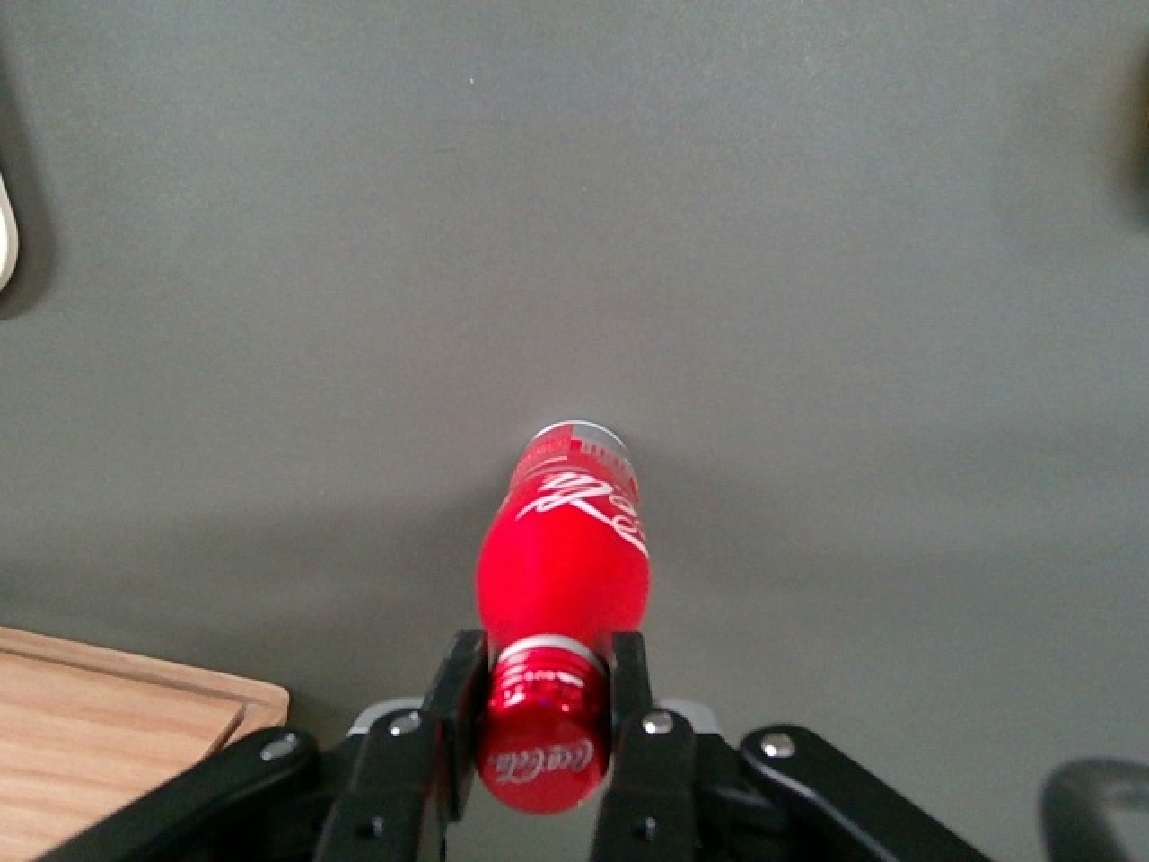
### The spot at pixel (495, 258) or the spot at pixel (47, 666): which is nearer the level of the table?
the spot at pixel (495, 258)

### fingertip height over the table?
0.159 m

